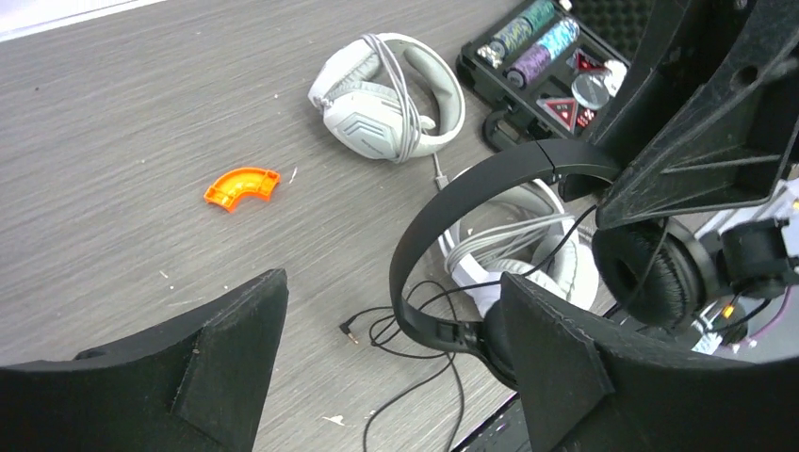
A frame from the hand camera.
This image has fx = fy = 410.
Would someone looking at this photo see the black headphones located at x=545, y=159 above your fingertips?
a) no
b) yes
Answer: b) yes
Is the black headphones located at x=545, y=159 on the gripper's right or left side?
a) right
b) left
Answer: a) right
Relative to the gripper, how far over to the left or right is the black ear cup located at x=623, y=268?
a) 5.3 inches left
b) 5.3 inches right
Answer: b) 5.3 inches right
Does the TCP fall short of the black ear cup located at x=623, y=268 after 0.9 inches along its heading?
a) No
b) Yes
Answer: b) Yes
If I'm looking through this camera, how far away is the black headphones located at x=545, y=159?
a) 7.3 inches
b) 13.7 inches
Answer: a) 7.3 inches
